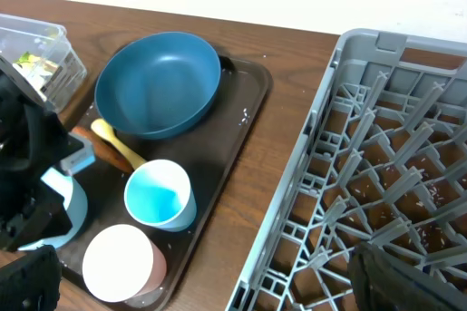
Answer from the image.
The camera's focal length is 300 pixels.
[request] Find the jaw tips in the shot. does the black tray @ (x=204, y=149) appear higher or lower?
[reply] Higher
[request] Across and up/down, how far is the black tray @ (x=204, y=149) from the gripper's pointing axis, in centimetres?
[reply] 0.6cm to the right / 9.3cm down
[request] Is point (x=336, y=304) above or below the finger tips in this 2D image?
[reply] Below
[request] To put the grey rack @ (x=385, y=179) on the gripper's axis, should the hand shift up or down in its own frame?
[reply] Down
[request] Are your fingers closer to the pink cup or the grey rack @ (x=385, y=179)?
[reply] The pink cup
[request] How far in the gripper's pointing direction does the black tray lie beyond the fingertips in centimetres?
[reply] Approx. 33.4cm
